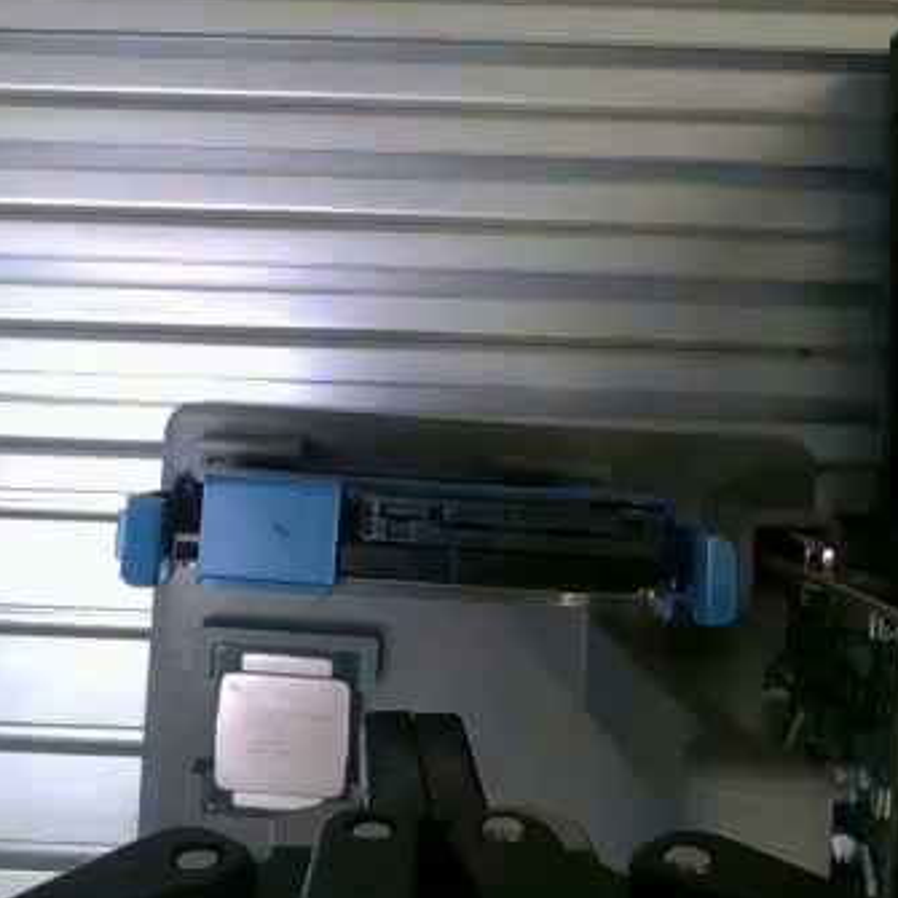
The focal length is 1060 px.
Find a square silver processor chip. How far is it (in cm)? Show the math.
Pixel: (282, 727)
Edges: (282, 676), (282, 797)
Span in the image = 797 − 676 = 121 px
Real span ≈ 3.8 cm
Depth = focal length × real span / span in the image = 1060 × 3.8 / 121 = 33.3 cm
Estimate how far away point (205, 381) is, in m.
0.359
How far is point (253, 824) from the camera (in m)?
0.339
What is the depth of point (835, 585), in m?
0.283
